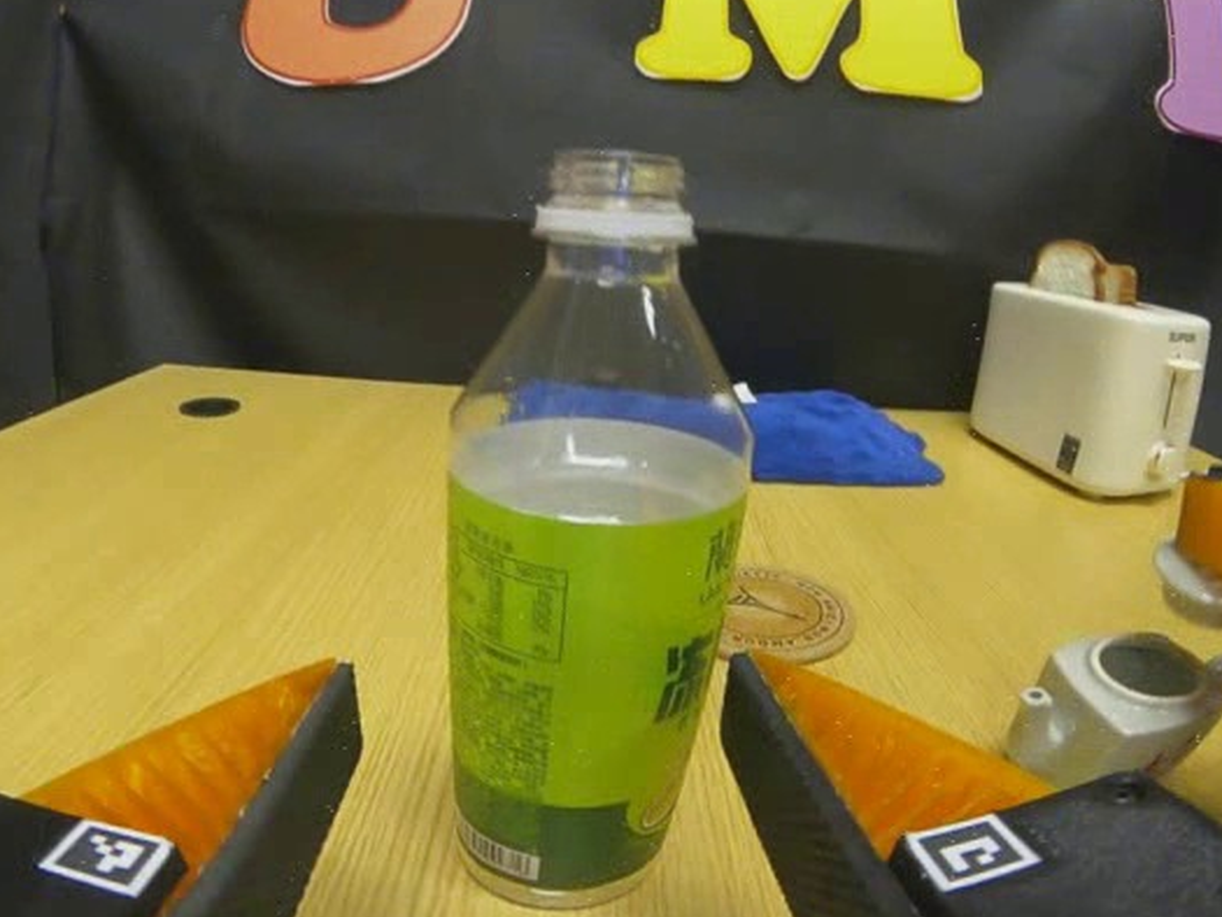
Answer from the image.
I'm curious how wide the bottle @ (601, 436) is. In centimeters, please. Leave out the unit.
4.7
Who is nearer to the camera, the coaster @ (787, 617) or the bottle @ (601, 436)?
bottle
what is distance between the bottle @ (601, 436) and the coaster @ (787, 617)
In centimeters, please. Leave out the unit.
22.5
